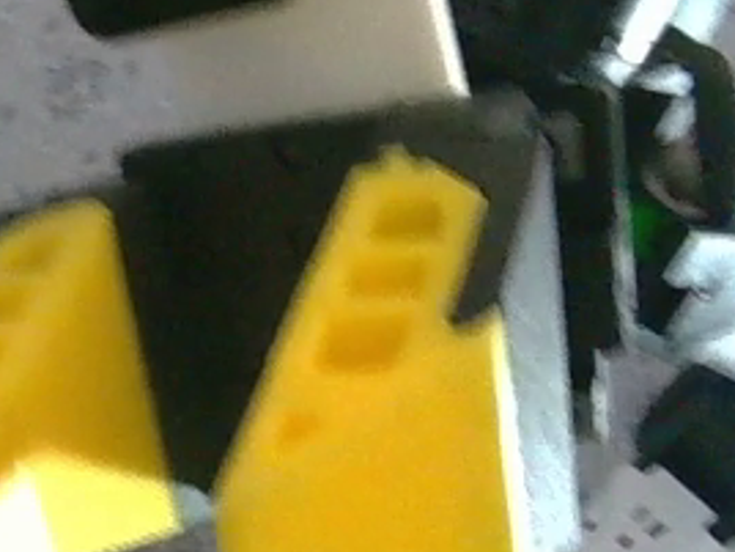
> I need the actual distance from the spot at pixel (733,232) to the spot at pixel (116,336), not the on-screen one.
0.187 m.
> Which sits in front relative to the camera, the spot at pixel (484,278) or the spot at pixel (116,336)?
The spot at pixel (484,278).
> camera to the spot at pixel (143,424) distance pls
0.172 m.
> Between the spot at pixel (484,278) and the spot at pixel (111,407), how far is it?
0.066 m.
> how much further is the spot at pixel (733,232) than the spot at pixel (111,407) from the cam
0.135 m.
